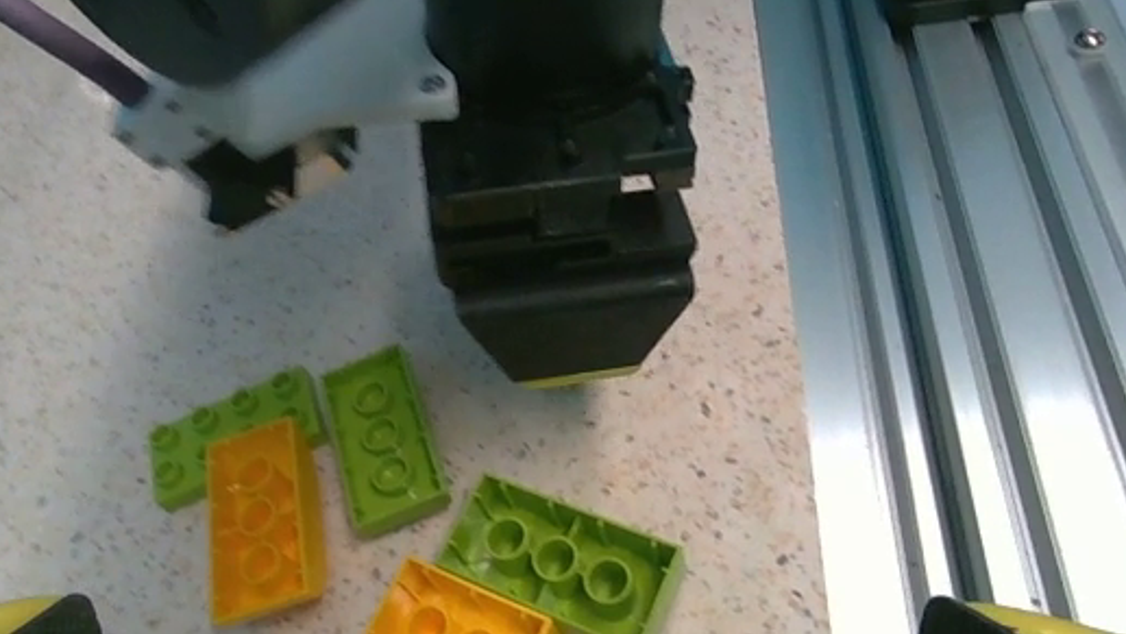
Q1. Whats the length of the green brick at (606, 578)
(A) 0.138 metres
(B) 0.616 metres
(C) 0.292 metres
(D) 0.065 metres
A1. D

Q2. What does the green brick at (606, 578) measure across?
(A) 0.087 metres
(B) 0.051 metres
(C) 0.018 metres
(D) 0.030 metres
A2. D

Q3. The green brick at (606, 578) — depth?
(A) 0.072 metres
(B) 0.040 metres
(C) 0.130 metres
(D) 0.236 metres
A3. D

